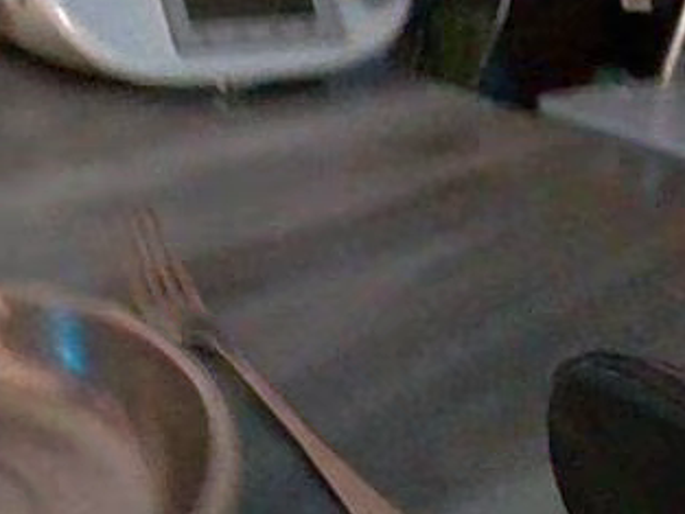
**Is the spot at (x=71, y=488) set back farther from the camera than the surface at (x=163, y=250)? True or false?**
False.

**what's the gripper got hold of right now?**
Nothing that I can see.

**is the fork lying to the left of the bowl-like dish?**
No, it's to the right.

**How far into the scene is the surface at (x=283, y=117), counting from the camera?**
555 mm.

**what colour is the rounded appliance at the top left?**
The rounded appliance is white.

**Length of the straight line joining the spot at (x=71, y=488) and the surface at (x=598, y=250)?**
268 mm.

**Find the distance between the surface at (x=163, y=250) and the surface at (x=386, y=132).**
212 mm.

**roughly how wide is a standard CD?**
About 12 cm.

